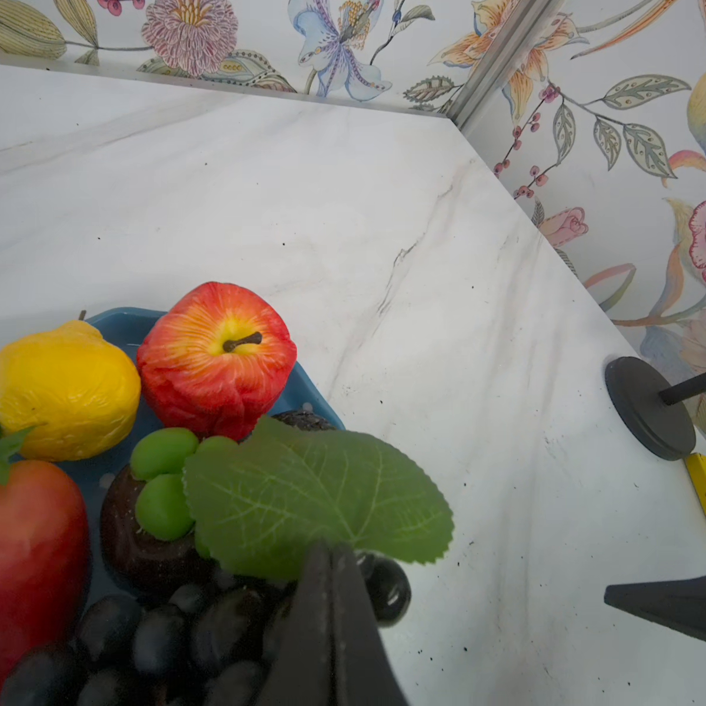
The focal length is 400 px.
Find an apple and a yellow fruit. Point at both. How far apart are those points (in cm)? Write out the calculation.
Apple: at (216, 356), depth ≈ 16.5 cm
Yellow fruit: at (59, 380), depth ≈ 14.8 cm
Gap across the image ≈ 5.4 cm
Depth gap = 16.5 − 14.8 = 1.7 cm
Distance = √(gap across the image² + depth gap²) = √(5.4² + 1.7²) = 5.7 cm
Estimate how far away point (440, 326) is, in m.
0.36
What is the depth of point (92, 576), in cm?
16.4
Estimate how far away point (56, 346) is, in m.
0.16
